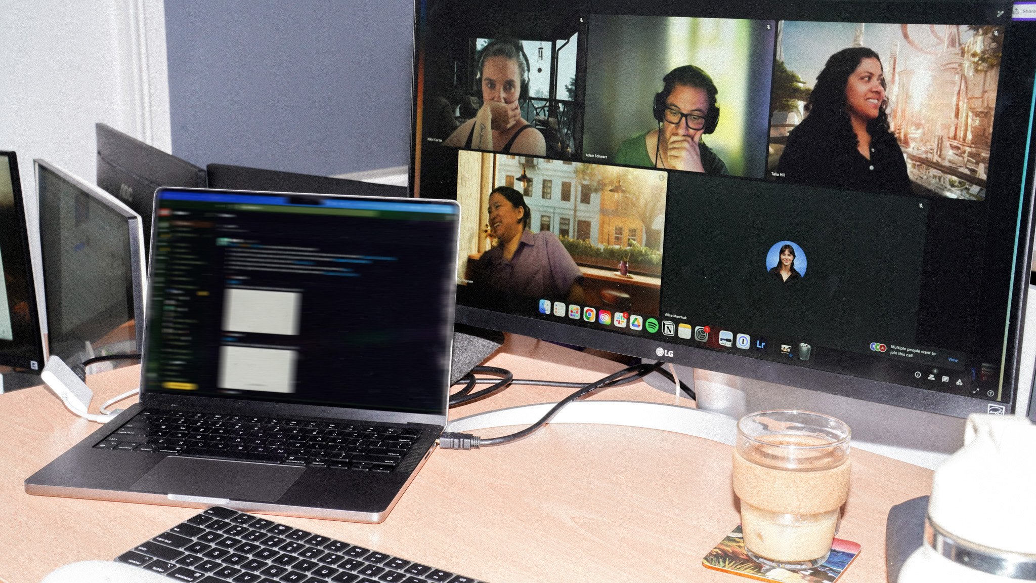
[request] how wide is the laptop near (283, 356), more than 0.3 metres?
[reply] Yep.
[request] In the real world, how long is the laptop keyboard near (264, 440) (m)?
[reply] 0.28 metres.
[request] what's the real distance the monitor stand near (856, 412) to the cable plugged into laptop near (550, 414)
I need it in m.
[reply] 0.28 metres.
